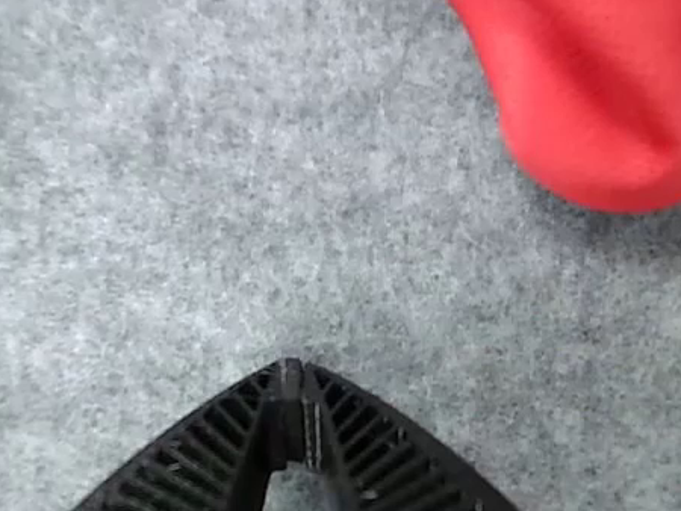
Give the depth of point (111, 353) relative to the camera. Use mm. 135 millimeters
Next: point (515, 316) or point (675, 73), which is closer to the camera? point (675, 73)
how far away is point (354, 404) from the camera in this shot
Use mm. 112 millimeters
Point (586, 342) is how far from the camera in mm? 125 millimeters
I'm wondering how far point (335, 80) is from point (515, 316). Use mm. 56 millimeters
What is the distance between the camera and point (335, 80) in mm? 132 millimeters
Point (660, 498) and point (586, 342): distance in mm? 30 millimeters
